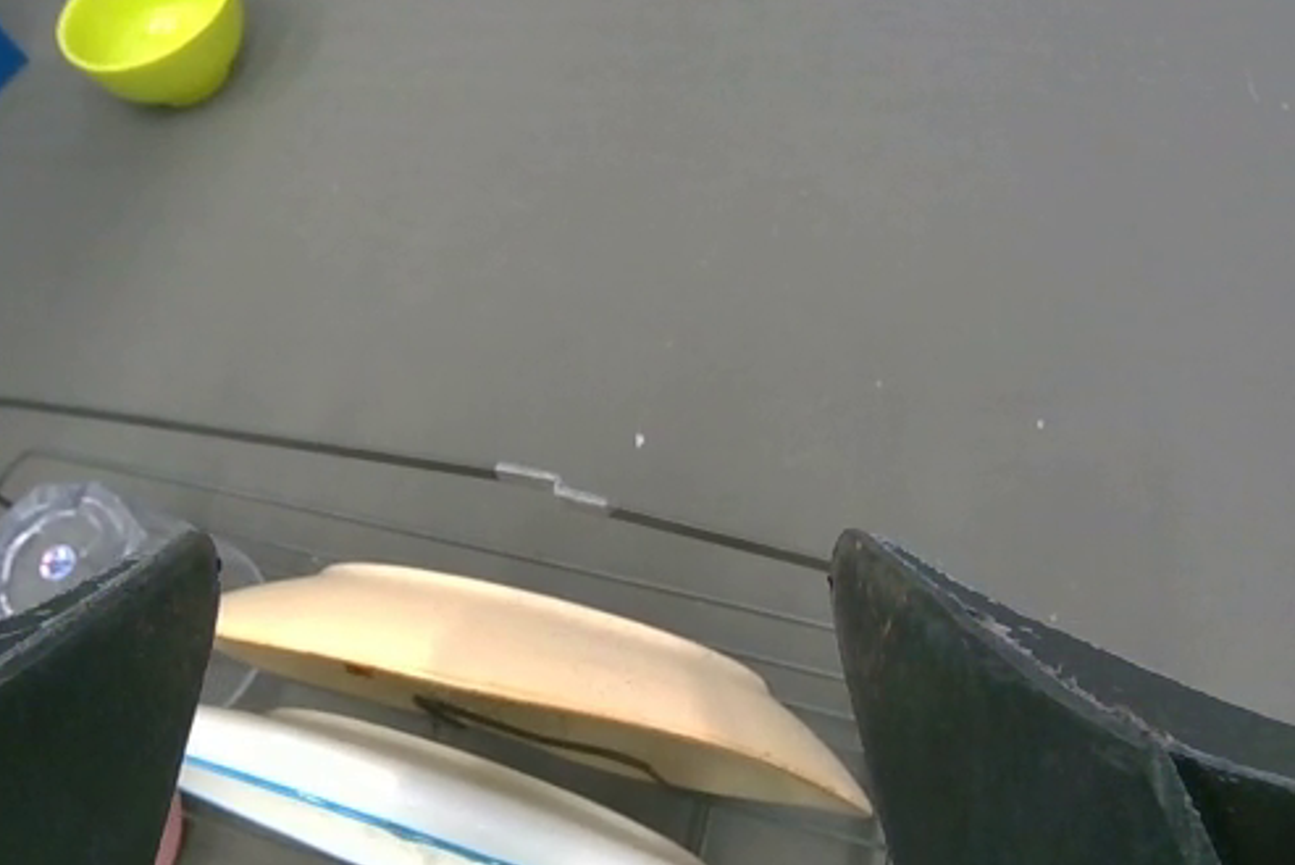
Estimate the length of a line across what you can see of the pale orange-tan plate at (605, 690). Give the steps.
Physical size ≈ 14.5 cm
Edge pixels: (244, 589), (831, 753)
Size in pixels = √((831 - 244)² + (753 - 589)²) = 609 px
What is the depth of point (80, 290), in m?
0.58
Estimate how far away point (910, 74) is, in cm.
53.4
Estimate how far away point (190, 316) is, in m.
0.55
